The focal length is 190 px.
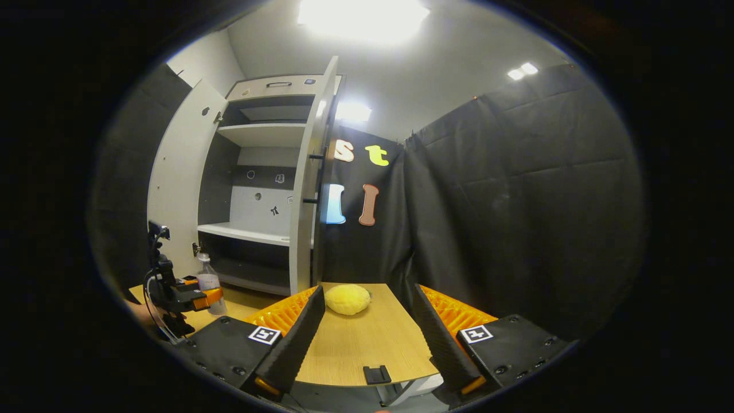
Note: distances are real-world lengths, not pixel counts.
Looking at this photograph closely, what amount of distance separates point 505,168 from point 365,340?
1.025 metres

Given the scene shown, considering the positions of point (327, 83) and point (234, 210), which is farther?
point (234, 210)

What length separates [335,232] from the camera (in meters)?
1.140

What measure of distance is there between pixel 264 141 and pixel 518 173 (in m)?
1.183

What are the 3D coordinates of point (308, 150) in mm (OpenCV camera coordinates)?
(-118, -136, 333)

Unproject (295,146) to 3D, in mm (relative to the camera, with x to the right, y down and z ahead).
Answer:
(-347, -346, 768)

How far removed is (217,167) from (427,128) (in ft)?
4.706

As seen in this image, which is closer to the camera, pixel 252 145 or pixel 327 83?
pixel 327 83

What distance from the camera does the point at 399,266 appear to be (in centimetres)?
130.9

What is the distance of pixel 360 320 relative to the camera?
650mm

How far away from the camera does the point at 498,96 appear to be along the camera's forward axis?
610mm

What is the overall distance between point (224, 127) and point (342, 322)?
42.03 inches

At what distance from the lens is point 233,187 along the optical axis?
0.760m

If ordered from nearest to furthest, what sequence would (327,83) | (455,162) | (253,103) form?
(327,83), (253,103), (455,162)

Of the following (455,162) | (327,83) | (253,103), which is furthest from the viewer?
(455,162)

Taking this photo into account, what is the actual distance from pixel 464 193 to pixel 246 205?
1.185m

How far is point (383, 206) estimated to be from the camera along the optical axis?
51.28 inches

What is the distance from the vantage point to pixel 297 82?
1.768 feet

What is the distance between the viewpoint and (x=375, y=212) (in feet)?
4.181

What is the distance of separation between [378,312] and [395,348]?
273 millimetres

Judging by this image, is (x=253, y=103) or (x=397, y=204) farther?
(x=397, y=204)

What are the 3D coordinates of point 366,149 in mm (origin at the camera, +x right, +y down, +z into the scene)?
(-10, -517, 1299)

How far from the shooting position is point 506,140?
2.092 ft
